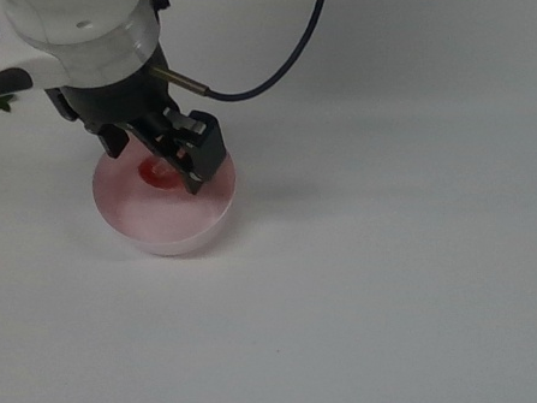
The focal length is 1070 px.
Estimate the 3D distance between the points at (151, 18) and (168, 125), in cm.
10.2
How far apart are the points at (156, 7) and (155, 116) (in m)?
0.09
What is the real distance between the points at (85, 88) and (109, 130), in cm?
14.4
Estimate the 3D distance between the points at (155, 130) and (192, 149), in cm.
3.2
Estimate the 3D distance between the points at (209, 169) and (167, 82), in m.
0.08
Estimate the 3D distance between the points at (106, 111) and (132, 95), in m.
0.02
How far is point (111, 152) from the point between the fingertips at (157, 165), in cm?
3.8
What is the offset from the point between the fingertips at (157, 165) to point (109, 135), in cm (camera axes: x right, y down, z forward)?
-3.4, -2.2, -1.9
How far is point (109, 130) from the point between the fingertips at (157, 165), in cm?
4.7
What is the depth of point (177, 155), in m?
0.81
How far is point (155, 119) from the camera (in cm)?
76.1
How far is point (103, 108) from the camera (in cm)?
72.4
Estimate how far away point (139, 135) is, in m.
0.78
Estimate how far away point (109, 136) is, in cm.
85.4
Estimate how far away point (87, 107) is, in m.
0.73
